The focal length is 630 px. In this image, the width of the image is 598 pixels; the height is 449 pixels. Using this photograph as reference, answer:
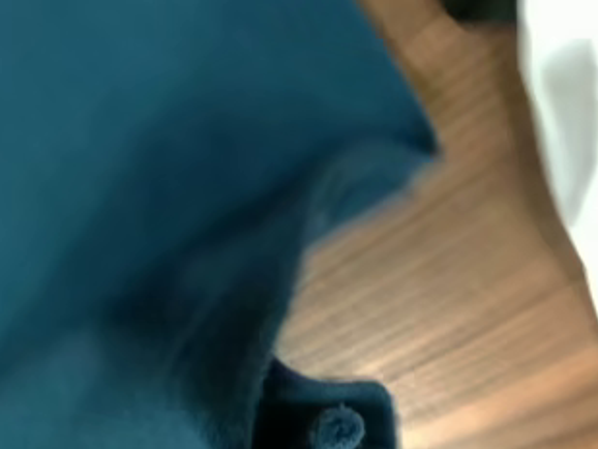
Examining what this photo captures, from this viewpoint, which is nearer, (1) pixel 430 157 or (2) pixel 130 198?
(1) pixel 430 157

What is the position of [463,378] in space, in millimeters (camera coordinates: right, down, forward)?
(56, 53, 215)

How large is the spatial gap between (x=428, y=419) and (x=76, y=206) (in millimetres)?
148

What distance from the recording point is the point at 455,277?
0.663 ft

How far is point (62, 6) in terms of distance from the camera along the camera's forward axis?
197mm

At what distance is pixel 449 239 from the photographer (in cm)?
19.8

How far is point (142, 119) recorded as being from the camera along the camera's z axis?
20.6cm

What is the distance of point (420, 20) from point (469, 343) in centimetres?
10.3

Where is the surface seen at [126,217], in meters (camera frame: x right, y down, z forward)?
(-0.061, -0.002, 0.220)

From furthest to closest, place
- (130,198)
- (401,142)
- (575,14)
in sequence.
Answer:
(130,198) → (401,142) → (575,14)

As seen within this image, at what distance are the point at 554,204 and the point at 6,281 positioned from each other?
0.201m

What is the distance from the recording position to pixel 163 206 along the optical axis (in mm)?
215

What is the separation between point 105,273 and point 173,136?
6.2 cm

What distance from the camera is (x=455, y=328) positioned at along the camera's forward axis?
208mm

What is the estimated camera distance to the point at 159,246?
0.723 ft

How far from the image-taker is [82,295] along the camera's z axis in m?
0.236

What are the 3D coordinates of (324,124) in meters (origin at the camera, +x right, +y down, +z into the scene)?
(0.007, -0.030, 0.194)

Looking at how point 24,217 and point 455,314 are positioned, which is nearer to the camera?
point 455,314

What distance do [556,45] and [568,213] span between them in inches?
1.80

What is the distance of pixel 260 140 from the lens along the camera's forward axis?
200 millimetres

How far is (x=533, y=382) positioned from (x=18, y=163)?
194 mm

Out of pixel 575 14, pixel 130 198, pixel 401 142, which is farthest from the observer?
pixel 130 198

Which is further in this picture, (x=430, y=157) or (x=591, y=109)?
(x=430, y=157)
